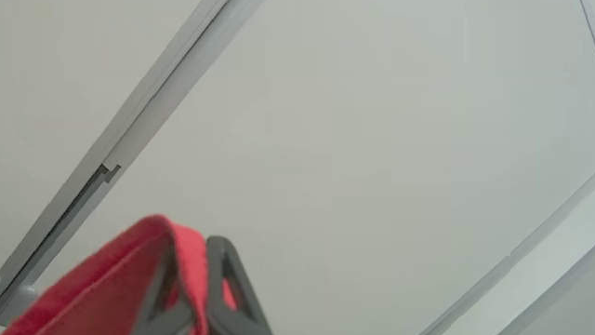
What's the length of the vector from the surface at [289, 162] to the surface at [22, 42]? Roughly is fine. 475mm.
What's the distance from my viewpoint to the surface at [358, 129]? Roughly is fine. 896mm.
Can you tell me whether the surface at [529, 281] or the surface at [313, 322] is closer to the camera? The surface at [313, 322].
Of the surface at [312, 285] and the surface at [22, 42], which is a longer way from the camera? The surface at [312, 285].
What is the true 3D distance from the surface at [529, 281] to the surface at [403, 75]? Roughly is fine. 943mm.
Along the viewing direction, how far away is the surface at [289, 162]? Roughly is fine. 847mm.
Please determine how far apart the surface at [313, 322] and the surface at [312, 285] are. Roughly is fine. 131mm.
